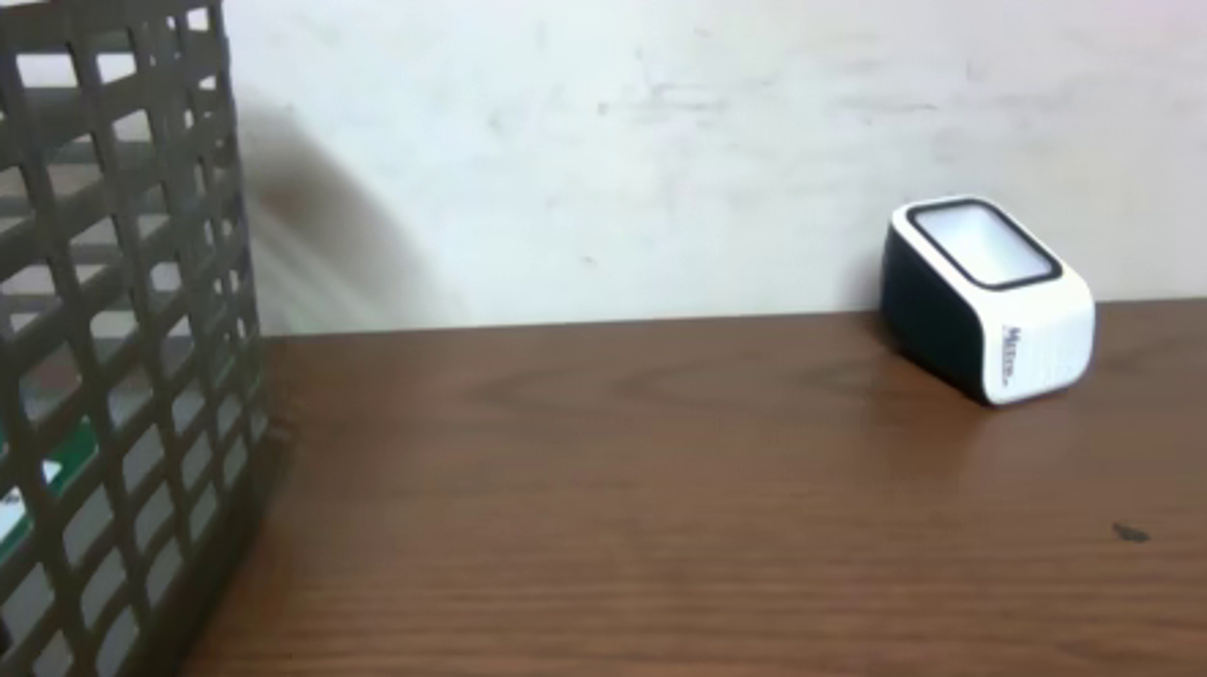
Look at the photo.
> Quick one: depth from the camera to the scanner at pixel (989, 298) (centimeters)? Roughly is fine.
Approx. 49 cm.
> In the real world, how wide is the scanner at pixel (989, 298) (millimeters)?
Approx. 141 mm.
